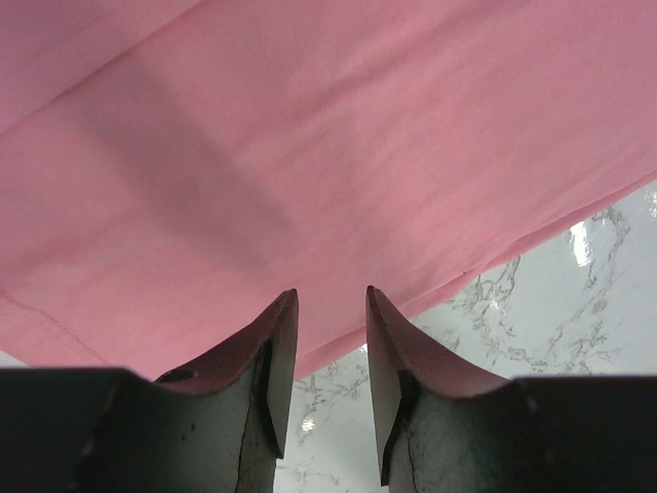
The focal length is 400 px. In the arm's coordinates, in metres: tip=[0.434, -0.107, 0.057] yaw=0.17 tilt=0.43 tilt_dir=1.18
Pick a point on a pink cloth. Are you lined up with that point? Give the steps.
Pink cloth: at (210, 156)
Going straight down, the gripper lands at: (307, 241)
Offset right in the image ≈ -0.036 m
Offset up in the image ≈ 0.044 m
Image right, in the arm's axes = (cos(yaw), sin(yaw)) = (cos(0.17), sin(0.17)) = (0.986, 0.169)
Image up, in the arm's axes = (-sin(yaw), cos(yaw)) = (-0.169, 0.986)
Move = offset right × image right + offset up × image up = -0.036 × (0.986, 0.169) + 0.044 × (-0.169, 0.986) = (-0.043, 0.037) m
Goal = tip + move = (0.434, -0.107) + (-0.043, 0.037) = (0.391, -0.070) m
Distance to move = √((-0.043)² + 0.037²) = 0.057 m
Lined up (within 0.02 m)? 0.057 ≥ 0.02, so no
